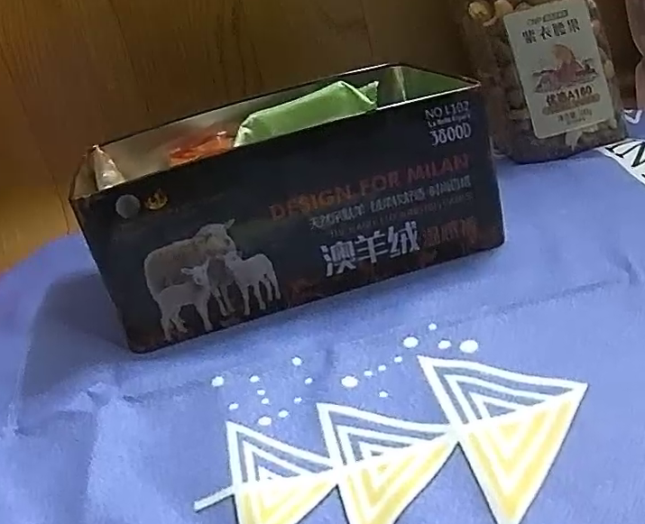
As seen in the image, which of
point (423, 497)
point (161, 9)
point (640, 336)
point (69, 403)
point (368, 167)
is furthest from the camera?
point (161, 9)

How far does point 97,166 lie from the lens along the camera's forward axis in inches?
14.48

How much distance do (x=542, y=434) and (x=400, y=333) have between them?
8.1 centimetres

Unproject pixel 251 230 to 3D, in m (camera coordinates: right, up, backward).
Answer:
(-0.032, 0.015, -0.309)

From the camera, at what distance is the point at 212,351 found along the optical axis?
0.997 ft

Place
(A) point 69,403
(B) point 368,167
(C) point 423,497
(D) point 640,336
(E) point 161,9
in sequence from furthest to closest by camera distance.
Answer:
(E) point 161,9, (B) point 368,167, (A) point 69,403, (D) point 640,336, (C) point 423,497

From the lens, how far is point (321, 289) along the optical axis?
1.083ft

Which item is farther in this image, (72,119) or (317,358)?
(72,119)

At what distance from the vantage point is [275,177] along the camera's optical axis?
30.3cm

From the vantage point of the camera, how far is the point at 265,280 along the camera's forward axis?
0.32m

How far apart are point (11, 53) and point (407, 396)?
383mm

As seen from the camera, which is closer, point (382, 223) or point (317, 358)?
point (317, 358)

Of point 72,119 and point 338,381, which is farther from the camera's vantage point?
point 72,119

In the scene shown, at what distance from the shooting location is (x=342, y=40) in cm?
49.9

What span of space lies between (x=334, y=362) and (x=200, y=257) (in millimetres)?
81

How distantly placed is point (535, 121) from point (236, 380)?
11.41 inches

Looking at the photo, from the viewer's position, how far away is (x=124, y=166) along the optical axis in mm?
396

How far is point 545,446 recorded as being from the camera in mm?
216

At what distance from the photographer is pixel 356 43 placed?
50.2 centimetres

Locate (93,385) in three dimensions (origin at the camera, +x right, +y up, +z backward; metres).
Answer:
(-0.104, -0.055, -0.290)

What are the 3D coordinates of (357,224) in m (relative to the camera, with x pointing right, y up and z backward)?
(0.017, 0.018, -0.322)

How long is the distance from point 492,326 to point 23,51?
0.38 meters

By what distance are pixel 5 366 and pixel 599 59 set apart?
0.42 metres
